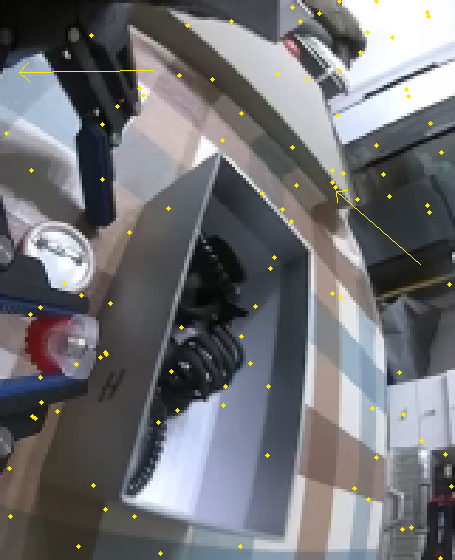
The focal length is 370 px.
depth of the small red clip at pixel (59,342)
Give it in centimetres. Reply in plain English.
Roughly 10.5 cm from the viewpoint.

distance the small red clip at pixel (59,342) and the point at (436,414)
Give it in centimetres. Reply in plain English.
I get 170.9 cm.

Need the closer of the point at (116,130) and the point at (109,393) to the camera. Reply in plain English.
Going with the point at (109,393).

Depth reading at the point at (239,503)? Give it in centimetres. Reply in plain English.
Depth: 16.5 cm.

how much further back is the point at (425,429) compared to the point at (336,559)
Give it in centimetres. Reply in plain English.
About 109.7 cm.

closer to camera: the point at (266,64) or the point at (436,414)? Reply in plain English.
The closer one is the point at (266,64).

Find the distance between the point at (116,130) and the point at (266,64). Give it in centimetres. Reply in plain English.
I get 38.9 cm.

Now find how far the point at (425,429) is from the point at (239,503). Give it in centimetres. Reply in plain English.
Just about 158.6 cm.

